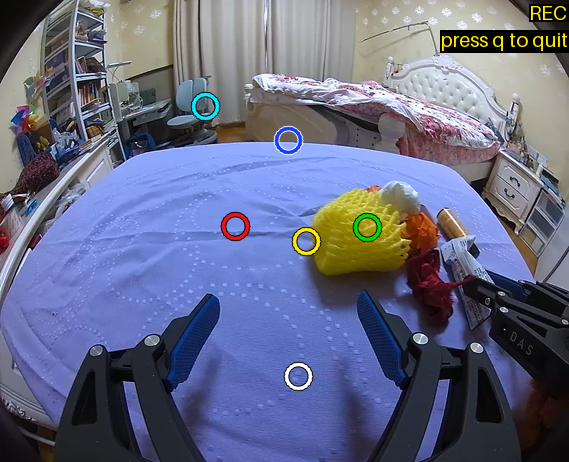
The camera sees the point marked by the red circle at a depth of 21.4 cm.
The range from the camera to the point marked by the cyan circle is 190.0 cm.
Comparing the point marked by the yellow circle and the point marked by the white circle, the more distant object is the point marked by the yellow circle.
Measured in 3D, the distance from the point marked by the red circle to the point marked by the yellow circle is 7.2 cm.
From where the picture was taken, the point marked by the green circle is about 14.1 cm away.
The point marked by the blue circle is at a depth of 133.6 cm.
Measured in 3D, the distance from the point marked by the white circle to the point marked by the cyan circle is 249.4 cm.
